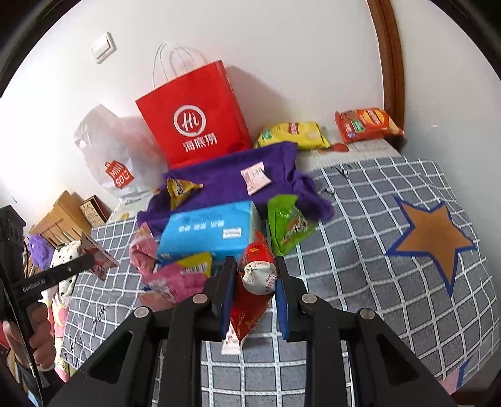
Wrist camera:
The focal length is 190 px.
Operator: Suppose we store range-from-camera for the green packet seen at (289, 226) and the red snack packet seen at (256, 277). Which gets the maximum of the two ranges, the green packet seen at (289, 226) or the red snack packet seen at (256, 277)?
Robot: The green packet
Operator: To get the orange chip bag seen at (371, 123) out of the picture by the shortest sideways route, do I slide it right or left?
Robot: Right
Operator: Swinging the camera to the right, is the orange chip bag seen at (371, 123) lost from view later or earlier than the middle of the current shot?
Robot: Later
